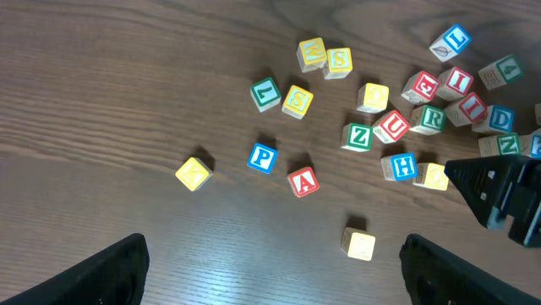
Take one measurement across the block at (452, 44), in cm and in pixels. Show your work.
True span ~ 3.3 cm
Edges: (442, 34), (460, 52)
Span in the image = sqrt((460 - 442)**2 + (52 - 34)**2) = 25 px
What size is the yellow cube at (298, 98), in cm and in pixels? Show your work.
True span ~ 3.4 cm
Edges: (291, 114), (303, 89)
Span in the image = sqrt((303 - 291)**2 + (114 - 89)**2) = 28 px
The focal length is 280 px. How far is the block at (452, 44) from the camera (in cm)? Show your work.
Distance = focal length * true span / span in the image = 280 * 3.3 / 25 = 37.0 cm
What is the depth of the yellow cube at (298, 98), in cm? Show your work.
Distance = focal length * true span / span in the image = 280 * 3.4 / 28 = 34.0 cm
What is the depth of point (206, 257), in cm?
35.5
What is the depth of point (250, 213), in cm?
36.1
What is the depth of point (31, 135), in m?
0.36
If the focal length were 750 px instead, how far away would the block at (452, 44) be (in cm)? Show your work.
Distance = focal length * true span / span in the image = 750 * 3.3 / 25 = 99.0 cm
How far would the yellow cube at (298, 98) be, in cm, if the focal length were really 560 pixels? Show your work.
Distance = focal length * true span / span in the image = 560 * 3.4 / 28 = 68.0 cm
